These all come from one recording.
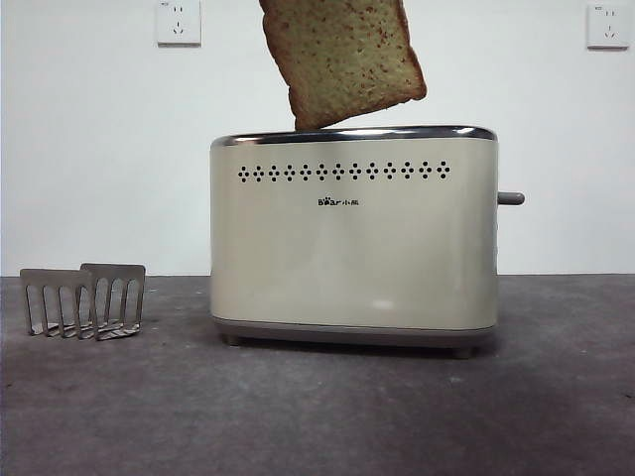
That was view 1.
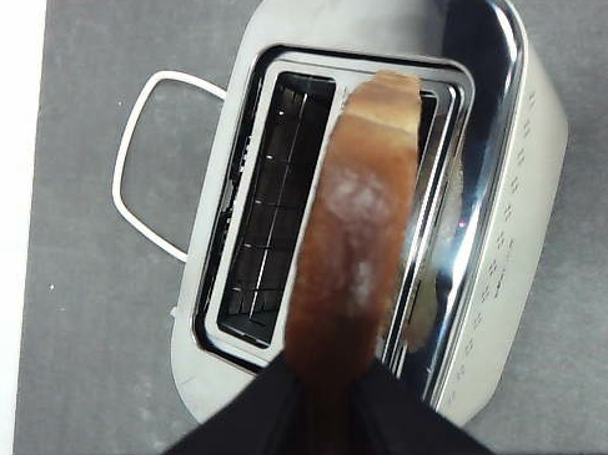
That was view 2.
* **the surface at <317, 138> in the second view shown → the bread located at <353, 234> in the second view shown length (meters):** 0.255
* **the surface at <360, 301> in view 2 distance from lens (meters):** 0.094
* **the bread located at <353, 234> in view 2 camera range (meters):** 0.092
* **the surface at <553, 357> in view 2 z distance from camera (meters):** 0.383
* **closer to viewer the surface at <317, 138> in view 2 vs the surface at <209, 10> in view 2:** surface at <317, 138> in view 2
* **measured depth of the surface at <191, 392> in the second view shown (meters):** 0.310
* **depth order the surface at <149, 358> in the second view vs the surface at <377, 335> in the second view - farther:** surface at <149, 358> in the second view
